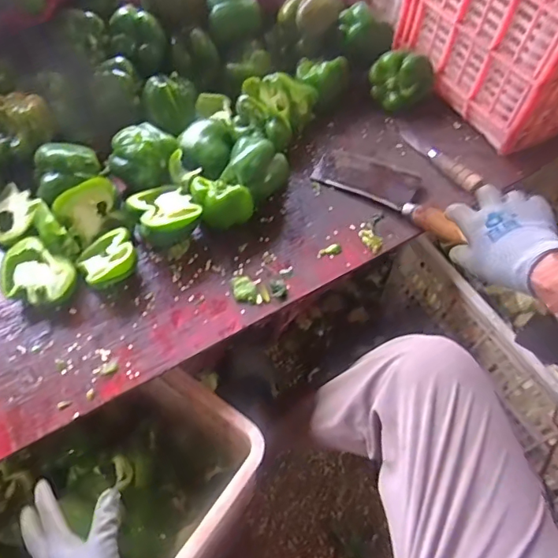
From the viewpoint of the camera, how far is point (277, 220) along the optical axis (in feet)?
2.367

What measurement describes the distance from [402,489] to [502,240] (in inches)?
10.90

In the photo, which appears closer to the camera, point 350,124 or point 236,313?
point 236,313

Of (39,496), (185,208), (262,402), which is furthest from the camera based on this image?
(262,402)

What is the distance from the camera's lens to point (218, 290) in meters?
0.638

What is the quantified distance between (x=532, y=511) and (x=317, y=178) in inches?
20.30

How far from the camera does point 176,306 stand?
0.622 m

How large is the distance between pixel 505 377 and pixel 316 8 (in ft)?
2.130

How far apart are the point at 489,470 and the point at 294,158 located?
1.744ft

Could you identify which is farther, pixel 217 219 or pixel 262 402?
pixel 262 402

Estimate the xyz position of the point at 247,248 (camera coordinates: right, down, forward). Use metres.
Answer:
(-0.046, -0.040, 0.685)

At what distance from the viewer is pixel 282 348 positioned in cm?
98.8

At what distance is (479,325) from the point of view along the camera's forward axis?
0.763 meters

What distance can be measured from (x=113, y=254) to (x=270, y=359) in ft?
1.482

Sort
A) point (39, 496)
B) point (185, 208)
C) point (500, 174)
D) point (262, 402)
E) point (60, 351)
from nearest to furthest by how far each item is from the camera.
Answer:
point (39, 496) < point (60, 351) < point (185, 208) < point (500, 174) < point (262, 402)

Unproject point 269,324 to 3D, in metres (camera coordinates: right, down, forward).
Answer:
(-0.021, 0.096, 1.010)

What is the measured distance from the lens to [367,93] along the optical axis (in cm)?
85.7

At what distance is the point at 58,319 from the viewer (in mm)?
602

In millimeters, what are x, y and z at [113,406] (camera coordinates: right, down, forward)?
(-269, 207, 765)

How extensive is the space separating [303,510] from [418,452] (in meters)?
0.398

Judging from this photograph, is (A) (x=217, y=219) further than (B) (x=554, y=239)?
Yes

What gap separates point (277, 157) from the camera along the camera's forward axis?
70.0 centimetres

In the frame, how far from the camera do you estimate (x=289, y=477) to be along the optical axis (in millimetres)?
852
